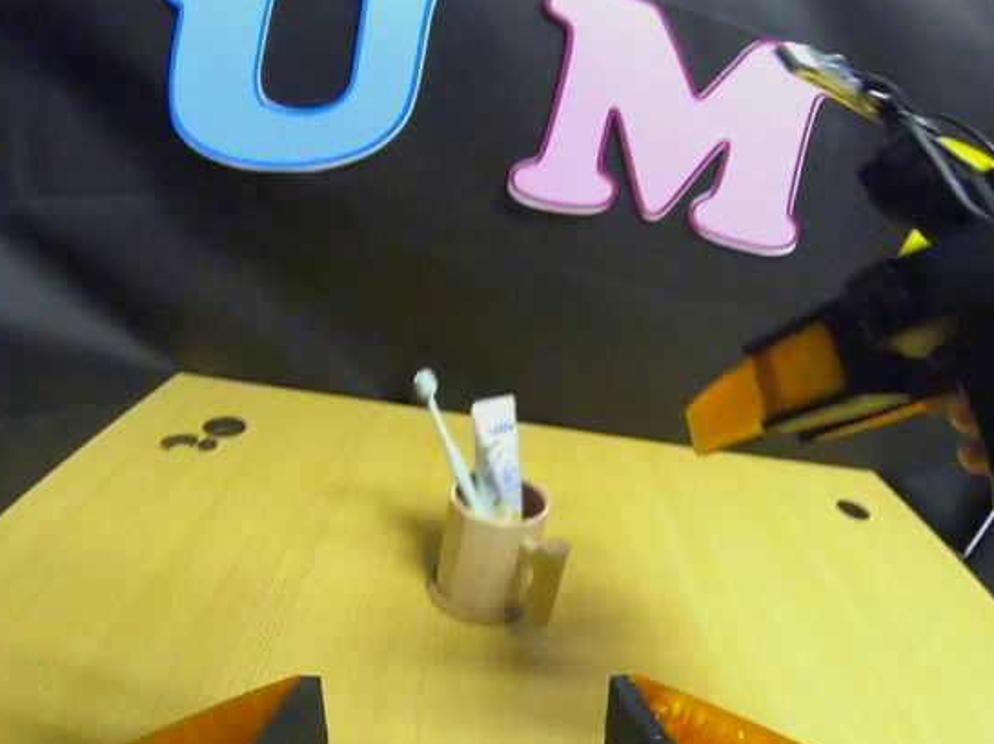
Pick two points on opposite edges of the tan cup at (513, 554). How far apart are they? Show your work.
True size ≈ 9.5 cm
Opposite edges: (442, 537), (563, 566)
Size in the image = √((563 − 442)² + (566 − 537)²) = 124 px
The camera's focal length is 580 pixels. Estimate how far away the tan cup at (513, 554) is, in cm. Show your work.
Distance from the camera = focal length × true size / size in the image = 580 × 9.5 / 124 = 44.4 cm
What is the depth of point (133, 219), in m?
0.567
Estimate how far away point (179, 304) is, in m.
0.654
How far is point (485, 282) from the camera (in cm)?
65.0
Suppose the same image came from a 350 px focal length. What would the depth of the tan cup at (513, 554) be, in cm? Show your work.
Distance from the camera = focal length × true size / size in the image = 350 × 9.5 / 124 = 26.8 cm
